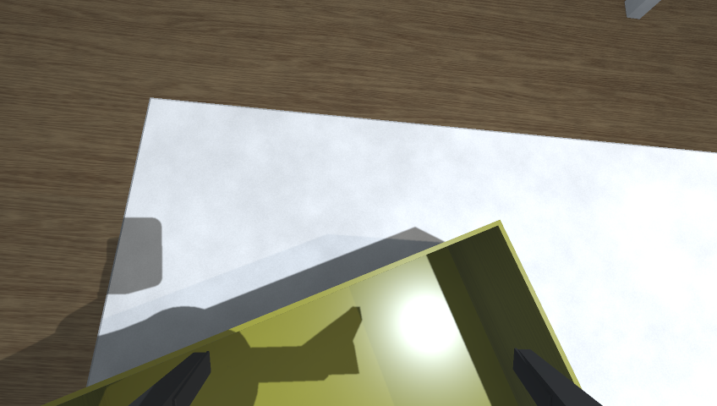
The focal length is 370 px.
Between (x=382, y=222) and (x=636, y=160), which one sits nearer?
(x=382, y=222)

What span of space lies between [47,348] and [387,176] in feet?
4.006

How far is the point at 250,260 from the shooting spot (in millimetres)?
240

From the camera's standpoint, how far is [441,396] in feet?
0.747

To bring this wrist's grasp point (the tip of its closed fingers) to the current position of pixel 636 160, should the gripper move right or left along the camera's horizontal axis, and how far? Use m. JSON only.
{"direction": "right", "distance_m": 0.209}

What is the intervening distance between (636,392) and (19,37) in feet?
5.758

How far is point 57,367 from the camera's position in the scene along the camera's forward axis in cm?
100.9

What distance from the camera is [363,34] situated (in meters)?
1.352

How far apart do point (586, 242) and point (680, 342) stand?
8.8 cm

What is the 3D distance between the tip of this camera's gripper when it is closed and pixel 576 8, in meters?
1.796

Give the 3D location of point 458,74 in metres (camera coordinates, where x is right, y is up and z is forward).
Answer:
(0.361, 0.461, 1.347)

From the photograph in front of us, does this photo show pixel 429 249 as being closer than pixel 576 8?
Yes

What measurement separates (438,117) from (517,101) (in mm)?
305

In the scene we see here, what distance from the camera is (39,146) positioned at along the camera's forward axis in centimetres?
114.8

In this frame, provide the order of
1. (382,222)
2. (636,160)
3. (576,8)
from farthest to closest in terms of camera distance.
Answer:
(576,8) → (636,160) → (382,222)

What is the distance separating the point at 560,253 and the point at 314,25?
1.307 metres

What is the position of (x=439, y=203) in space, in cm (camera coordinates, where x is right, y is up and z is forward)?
(5.6, 0.0, 26.1)

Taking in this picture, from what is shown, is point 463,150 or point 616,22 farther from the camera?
point 616,22

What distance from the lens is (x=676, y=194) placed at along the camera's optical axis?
0.917 ft

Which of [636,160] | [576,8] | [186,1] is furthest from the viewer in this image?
[576,8]

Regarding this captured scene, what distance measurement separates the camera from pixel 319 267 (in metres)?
0.243

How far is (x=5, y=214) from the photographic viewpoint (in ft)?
3.580

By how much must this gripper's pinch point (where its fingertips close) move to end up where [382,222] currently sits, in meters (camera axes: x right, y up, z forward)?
(0.015, 0.036, 0.137)

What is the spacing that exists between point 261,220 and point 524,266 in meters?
0.180

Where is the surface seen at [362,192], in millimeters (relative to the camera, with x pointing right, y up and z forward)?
(3, 7, 258)

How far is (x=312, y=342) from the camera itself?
0.228 meters
